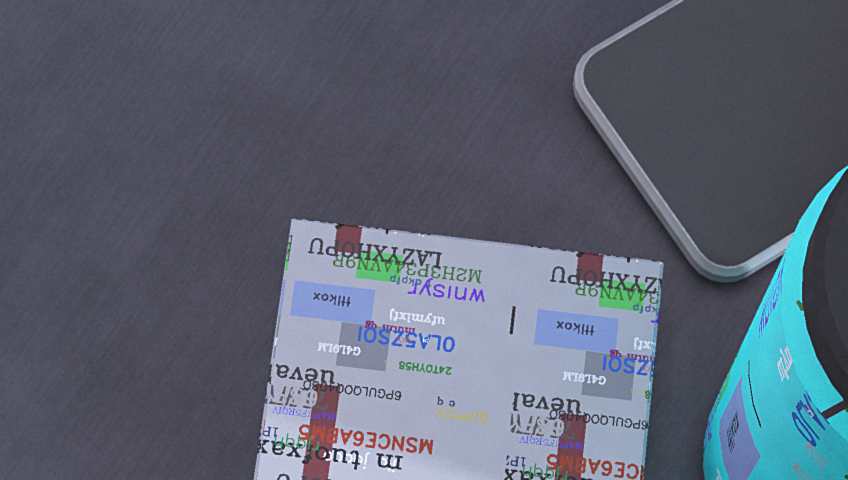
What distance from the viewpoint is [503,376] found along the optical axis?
0.565 meters

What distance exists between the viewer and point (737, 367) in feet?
1.725

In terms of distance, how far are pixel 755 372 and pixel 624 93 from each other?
0.130 metres

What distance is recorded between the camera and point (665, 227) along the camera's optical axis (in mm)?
603

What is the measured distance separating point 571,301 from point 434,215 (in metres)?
0.051

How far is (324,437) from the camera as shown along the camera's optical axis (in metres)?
0.560

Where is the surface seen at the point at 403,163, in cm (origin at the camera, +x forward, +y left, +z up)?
(60.9, 0.5, 1.9)

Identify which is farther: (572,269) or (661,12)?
(661,12)

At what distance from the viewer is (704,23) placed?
0.613 meters

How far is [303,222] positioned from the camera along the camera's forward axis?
0.576 metres

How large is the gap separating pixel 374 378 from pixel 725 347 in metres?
0.090

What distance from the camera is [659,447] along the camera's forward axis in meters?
0.587

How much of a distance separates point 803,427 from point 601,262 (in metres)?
0.113

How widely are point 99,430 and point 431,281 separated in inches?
3.46

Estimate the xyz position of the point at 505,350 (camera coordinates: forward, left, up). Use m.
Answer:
(0.567, -0.019, -0.025)

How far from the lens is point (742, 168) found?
0.601 m

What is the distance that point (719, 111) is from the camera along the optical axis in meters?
0.606

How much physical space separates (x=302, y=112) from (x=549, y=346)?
3.69 inches

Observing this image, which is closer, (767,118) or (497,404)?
(497,404)

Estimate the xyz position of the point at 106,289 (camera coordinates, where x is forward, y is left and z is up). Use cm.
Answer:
(59.8, 7.7, -1.2)
